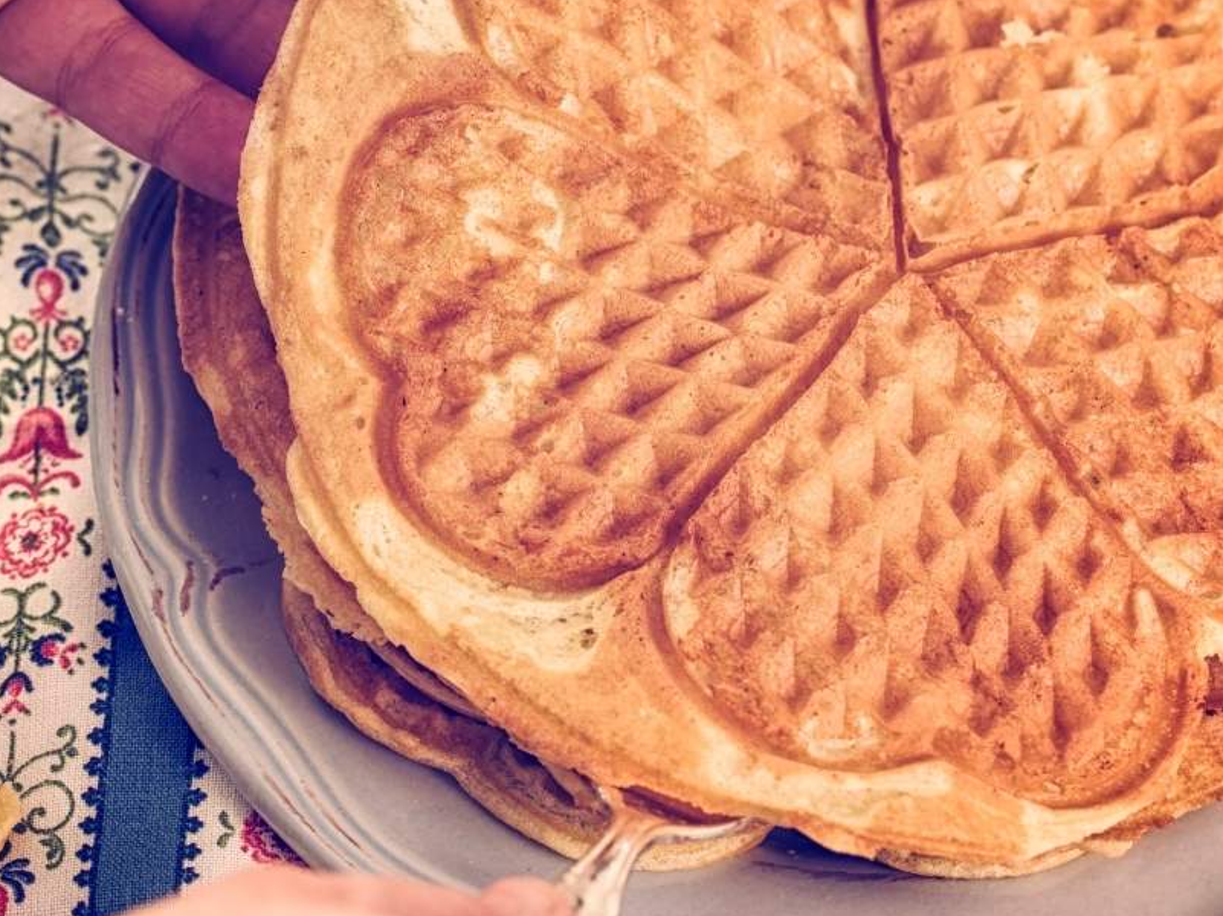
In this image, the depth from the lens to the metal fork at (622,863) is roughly 37.4 cm.
